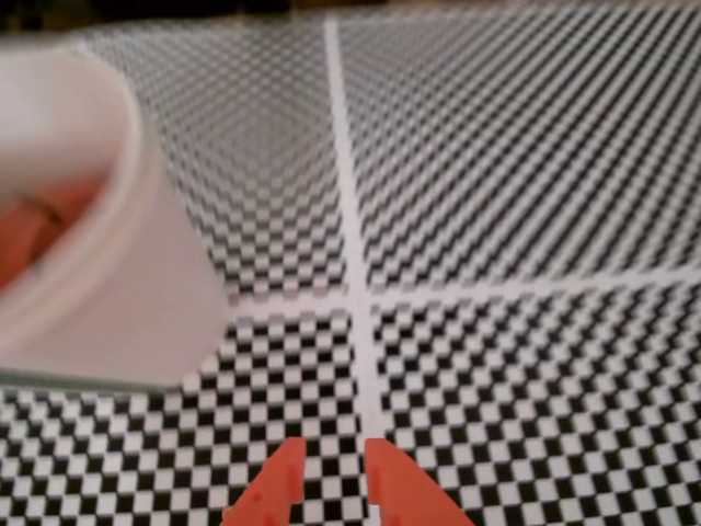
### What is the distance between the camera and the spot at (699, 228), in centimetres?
18.0 cm

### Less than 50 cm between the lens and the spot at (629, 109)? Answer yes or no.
yes

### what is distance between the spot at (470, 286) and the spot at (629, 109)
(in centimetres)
14.8 cm

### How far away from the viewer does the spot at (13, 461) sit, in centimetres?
14.2 cm

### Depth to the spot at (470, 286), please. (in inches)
6.7 in

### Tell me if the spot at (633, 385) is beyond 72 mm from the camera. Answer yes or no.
yes

